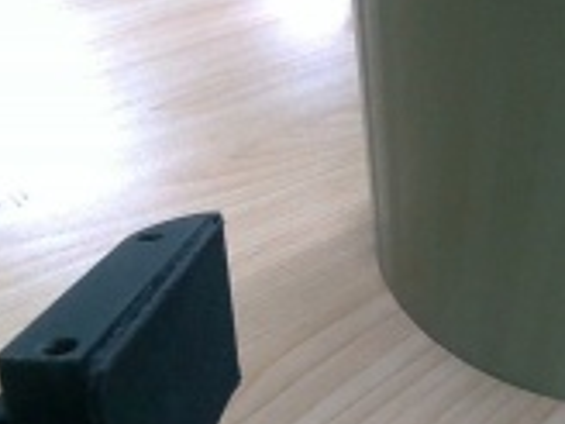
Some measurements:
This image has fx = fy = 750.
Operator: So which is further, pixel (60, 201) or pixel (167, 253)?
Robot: Pixel (60, 201).
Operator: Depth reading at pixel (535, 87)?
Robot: Approximately 15.8 centimeters.
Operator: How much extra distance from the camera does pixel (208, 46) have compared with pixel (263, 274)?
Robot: Approximately 14.3 centimeters.
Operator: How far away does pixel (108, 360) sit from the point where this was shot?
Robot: Approximately 7.8 centimeters.
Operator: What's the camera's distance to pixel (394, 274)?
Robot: Approximately 25.3 centimeters.
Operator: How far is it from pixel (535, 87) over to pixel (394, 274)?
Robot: Approximately 10.8 centimeters.
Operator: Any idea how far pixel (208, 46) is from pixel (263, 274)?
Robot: Approximately 18.2 centimeters.
